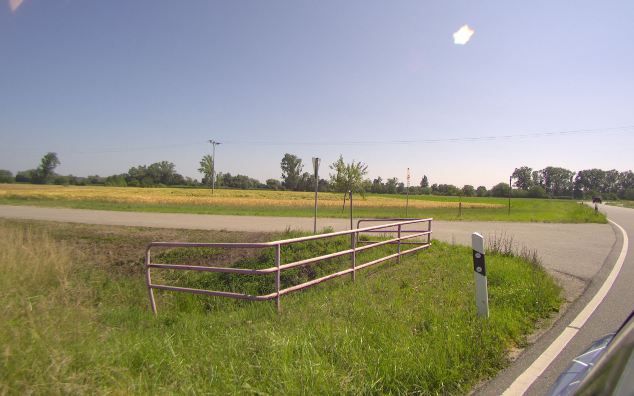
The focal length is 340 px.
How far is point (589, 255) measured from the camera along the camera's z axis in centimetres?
872

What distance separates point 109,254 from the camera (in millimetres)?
12757

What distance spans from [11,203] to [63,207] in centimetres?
572

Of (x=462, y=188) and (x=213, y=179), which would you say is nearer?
(x=462, y=188)

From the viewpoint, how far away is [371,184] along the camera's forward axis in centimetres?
2543

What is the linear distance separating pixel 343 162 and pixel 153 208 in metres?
15.2

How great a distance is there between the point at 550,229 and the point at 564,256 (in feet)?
25.4

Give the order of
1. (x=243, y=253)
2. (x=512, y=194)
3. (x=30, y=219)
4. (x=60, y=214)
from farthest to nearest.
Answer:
(x=512, y=194) → (x=60, y=214) → (x=30, y=219) → (x=243, y=253)

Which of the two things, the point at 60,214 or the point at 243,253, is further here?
the point at 60,214

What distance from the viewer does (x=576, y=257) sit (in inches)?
336

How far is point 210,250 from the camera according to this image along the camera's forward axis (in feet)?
39.8

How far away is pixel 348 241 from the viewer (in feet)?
37.6

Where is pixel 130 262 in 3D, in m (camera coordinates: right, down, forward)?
(-6.76, 2.24, 12.21)

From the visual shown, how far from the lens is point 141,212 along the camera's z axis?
21761 mm

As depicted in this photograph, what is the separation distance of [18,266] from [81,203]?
27410mm

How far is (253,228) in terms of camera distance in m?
14.4

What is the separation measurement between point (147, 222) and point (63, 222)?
4004mm

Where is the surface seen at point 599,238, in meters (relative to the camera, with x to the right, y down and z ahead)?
(9.94, 1.37, 12.06)

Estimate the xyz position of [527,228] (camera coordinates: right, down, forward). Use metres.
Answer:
(9.50, 1.33, 15.38)

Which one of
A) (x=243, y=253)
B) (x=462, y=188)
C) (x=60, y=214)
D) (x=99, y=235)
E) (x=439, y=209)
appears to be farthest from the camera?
(x=439, y=209)

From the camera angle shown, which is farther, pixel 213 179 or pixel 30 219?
pixel 213 179

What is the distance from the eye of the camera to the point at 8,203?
2518cm

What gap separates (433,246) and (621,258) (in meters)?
4.23
